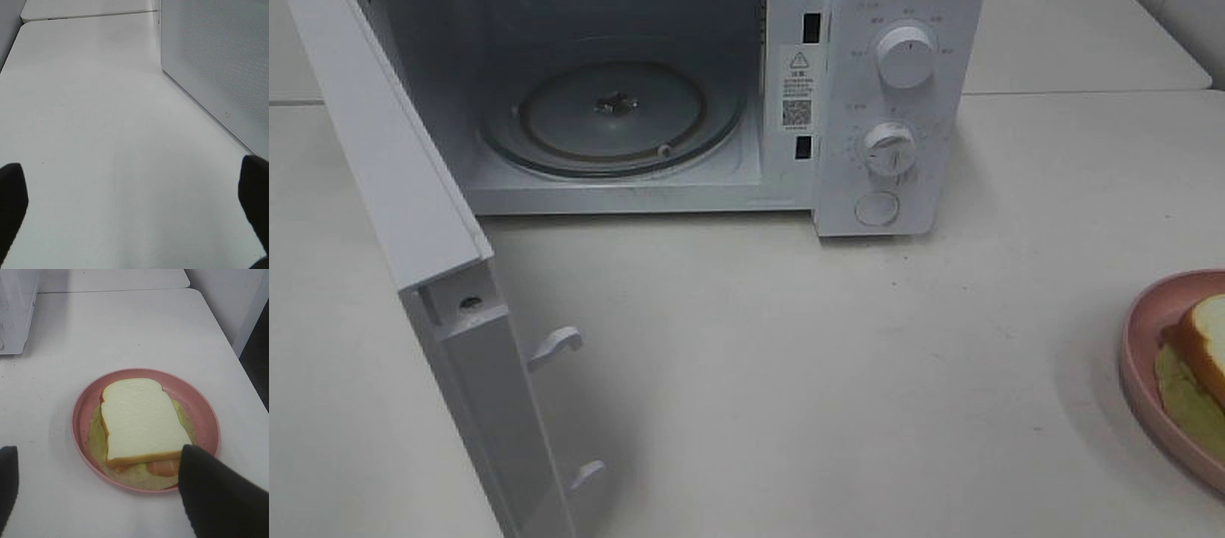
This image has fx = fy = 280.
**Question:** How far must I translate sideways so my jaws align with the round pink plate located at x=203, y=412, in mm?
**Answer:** 164 mm right

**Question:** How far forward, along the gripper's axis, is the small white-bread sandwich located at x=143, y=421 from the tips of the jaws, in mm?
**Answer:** 233 mm

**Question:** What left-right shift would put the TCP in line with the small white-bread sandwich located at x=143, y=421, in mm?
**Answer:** 65 mm right

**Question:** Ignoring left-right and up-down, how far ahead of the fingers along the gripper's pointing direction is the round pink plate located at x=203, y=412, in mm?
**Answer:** 282 mm

